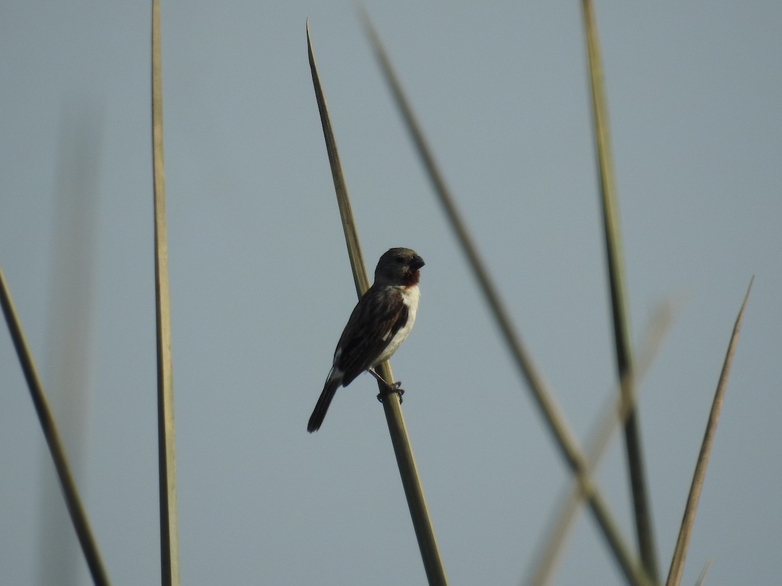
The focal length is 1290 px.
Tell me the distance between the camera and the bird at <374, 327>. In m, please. 0.619
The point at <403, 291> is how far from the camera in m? 0.647
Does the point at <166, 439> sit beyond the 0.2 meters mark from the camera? yes
